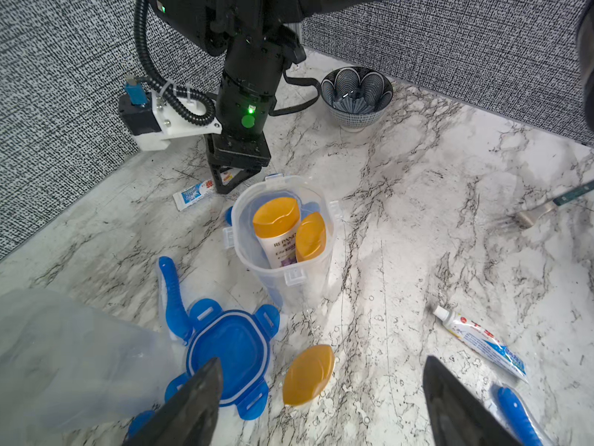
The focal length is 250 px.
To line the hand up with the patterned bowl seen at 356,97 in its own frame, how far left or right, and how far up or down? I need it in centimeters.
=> The gripper should go 6.9cm to the right and 8.1cm up.
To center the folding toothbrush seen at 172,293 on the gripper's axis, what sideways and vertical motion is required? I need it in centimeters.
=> Shift 16.3cm to the left and 10.2cm down.
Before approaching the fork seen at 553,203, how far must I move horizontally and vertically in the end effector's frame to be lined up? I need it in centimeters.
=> To center the fork seen at 553,203 on the tool axis, the gripper moves 33.2cm to the right and 4.1cm down.
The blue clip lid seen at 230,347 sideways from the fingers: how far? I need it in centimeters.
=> About 9.1cm to the left.
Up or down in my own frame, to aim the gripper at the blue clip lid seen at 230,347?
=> In the gripper's frame, pointing straight at the blue clip lid seen at 230,347 requires the gripper to move down.
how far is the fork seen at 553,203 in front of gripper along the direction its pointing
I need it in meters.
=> 0.262m from the fingertips.
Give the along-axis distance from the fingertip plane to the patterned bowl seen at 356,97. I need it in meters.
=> Still 0.416m.
